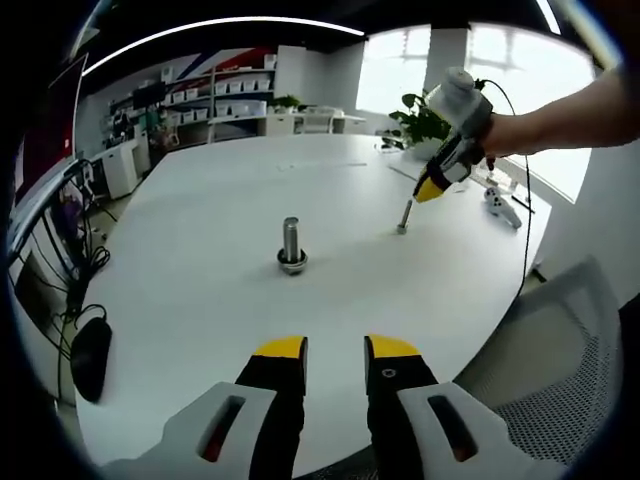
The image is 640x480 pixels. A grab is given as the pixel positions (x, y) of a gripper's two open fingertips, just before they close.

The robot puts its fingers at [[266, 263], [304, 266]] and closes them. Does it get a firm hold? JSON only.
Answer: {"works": false, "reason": "misses"}

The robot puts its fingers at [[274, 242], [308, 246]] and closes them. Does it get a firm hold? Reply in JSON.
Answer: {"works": true}

